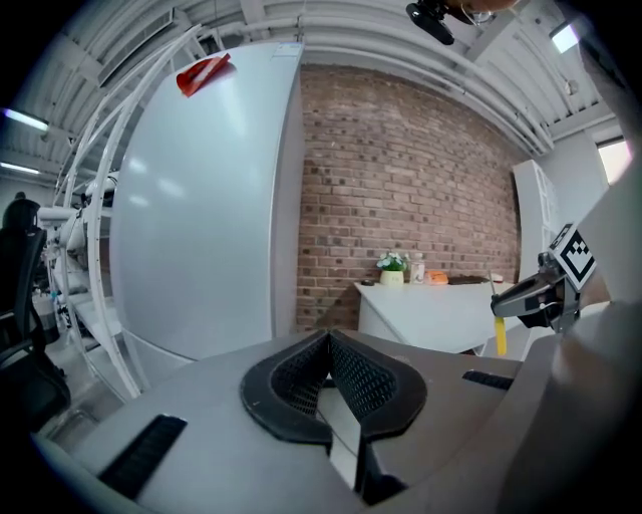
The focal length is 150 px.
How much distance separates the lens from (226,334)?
225 millimetres

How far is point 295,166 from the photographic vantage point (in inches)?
17.43

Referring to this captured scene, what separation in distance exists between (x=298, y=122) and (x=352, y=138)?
1.907ft

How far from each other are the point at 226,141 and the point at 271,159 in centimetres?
10.3

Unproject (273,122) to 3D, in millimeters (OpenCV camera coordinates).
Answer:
(-93, -239, 214)

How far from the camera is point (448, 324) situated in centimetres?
32.3

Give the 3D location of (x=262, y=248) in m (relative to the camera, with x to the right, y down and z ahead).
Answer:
(-0.097, -0.011, 0.225)

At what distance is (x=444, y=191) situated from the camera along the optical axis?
2.775 ft

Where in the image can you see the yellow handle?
(501, 336)

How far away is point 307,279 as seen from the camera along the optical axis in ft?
2.762

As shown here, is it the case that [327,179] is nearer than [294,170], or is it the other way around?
[294,170]

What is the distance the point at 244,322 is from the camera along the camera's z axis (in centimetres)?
22.7

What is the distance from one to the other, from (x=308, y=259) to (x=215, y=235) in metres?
0.628

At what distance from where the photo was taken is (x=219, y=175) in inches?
8.31

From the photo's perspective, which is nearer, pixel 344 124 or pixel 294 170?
pixel 294 170

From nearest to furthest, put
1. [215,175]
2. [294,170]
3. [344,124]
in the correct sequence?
[215,175], [294,170], [344,124]

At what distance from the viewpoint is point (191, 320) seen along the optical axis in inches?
8.58

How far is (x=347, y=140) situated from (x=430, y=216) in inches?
28.21
